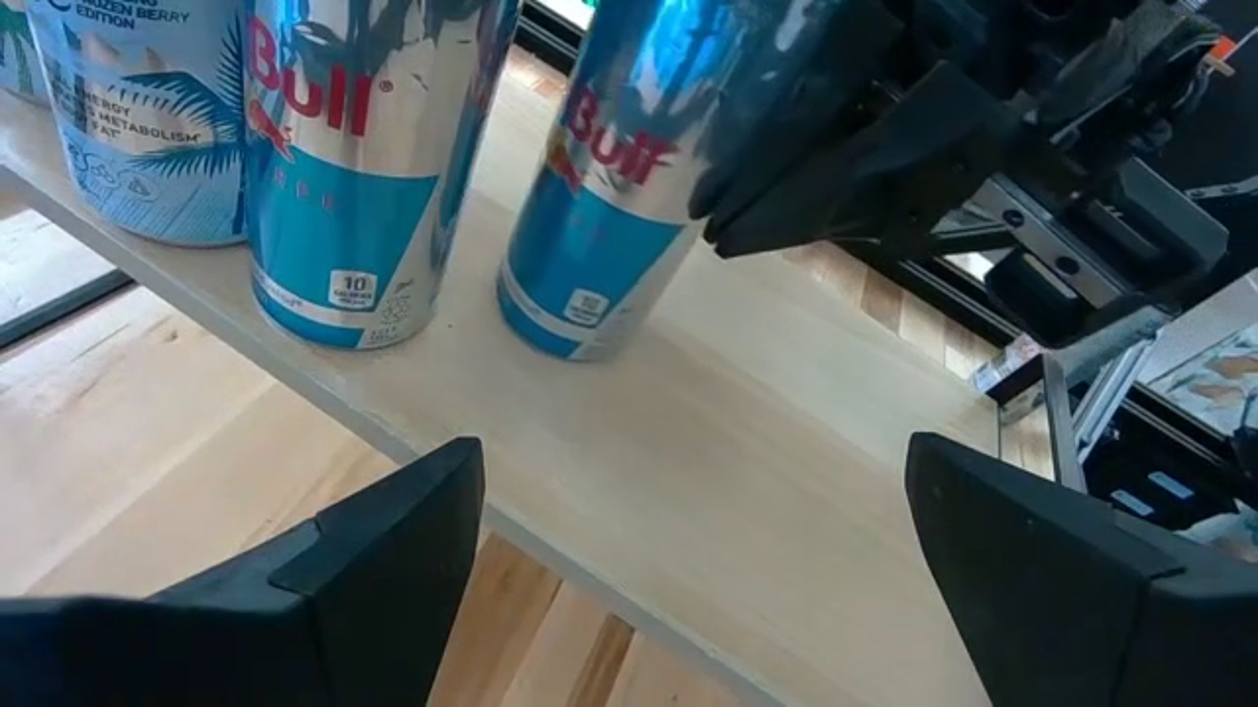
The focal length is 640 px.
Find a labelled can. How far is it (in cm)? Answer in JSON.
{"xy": [374, 69], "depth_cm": 12.2}
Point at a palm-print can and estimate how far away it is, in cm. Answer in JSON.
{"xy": [142, 57], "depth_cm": 14.0}
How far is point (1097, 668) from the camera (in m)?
0.067
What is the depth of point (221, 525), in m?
0.278
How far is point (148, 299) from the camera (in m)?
0.327
